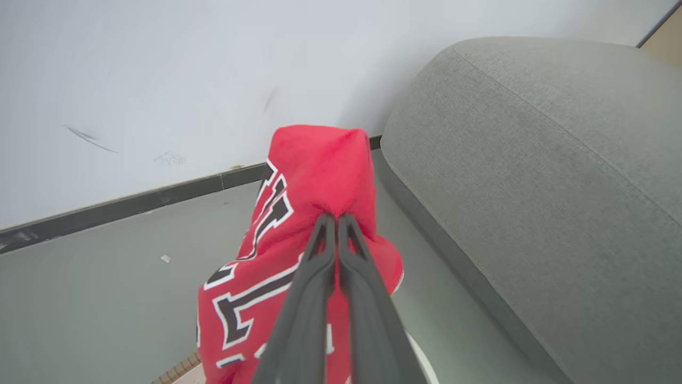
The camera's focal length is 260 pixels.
Please determine whether pixel (441,308) is closer to the camera than pixel (506,214). Return a boolean.
Answer: False
Please determine whether pixel (510,73) is closer to the camera than pixel (95,66). Return a boolean.
Answer: False
Please determine whether pixel (73,193) is closer to the camera than pixel (563,170). Return a boolean.
Answer: False
